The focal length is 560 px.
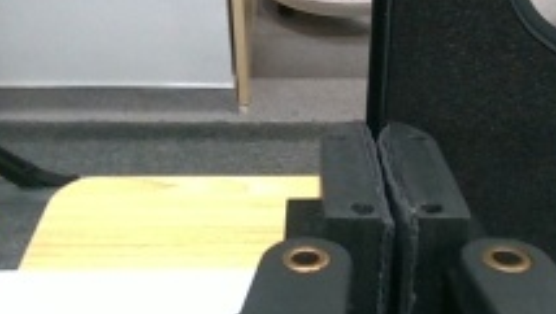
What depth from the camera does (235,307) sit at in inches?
11.57

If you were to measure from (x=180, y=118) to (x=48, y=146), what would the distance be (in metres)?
0.32

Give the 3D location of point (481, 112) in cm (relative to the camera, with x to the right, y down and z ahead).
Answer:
(4.2, -0.9, 11.3)

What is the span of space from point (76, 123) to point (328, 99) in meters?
0.66

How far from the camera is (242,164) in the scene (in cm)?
133.7

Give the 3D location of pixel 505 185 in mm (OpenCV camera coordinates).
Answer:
(49, 6, 118)

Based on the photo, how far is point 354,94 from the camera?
155.1cm

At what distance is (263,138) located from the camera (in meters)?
1.41

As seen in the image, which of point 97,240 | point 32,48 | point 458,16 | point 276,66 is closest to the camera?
point 458,16

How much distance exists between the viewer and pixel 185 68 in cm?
141.7

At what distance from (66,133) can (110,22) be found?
30.5 cm

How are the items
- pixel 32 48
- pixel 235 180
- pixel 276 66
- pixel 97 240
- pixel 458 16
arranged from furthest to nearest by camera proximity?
pixel 276 66 → pixel 32 48 → pixel 235 180 → pixel 97 240 → pixel 458 16

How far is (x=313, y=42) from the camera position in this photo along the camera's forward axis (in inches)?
69.61

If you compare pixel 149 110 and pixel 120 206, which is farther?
pixel 149 110

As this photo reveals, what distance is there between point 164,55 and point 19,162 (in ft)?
1.34

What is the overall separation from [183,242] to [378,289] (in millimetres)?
279

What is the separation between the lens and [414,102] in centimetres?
11.6

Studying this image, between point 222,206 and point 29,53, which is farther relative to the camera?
point 29,53

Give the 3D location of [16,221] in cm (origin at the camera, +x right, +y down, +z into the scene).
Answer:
(-54.6, 13.5, 121.9)

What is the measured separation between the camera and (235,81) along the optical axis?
4.719 ft

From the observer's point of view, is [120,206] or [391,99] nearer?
[391,99]

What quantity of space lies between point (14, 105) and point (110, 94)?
0.798 ft

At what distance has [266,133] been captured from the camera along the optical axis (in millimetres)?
1420
